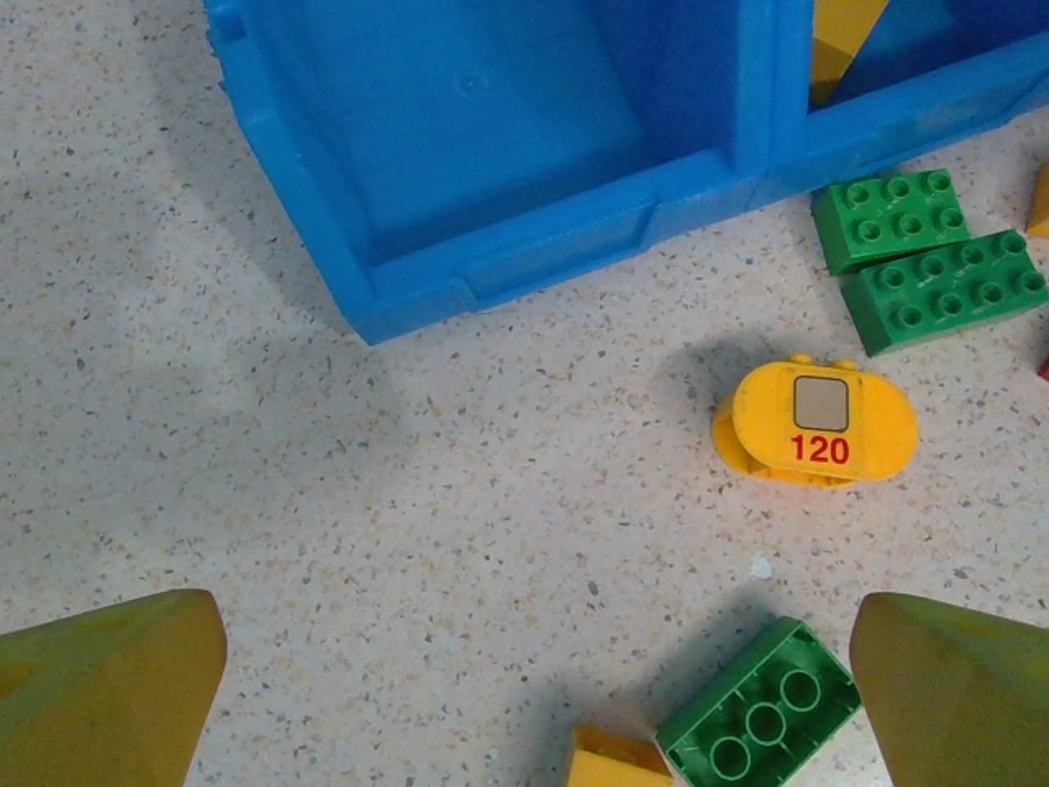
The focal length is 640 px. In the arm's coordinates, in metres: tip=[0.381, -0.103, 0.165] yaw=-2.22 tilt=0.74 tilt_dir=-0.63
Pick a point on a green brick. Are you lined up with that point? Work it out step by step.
Green brick: pixel (759, 723)
Spot straight below the gripper: (542, 591)
Offset right in the image: about 0.073 m
Offset up in the image: about -0.042 m
Image right, in the arm's axes = (cos(yaw), sin(yaw)) = (cos(-2.22), sin(-2.22)) = (-0.605, -0.797)
Image up, in the arm's axes = (-sin(yaw), cos(yaw)) = (0.797, -0.605)
Move = offset right * image right + offset up * image up = 0.073 * (-0.605, -0.797) + (-0.042) * (0.797, -0.605) = (-0.078, -0.033) m
Target = tip + move = (0.381, -0.103) + (-0.078, -0.033) = (0.303, -0.136) m
Distance to move = sqrt((-0.078)^2 + (-0.033)^2) = 0.085 m
Lined up (within 0.02 m)? 0.085 >= 0.02, so no
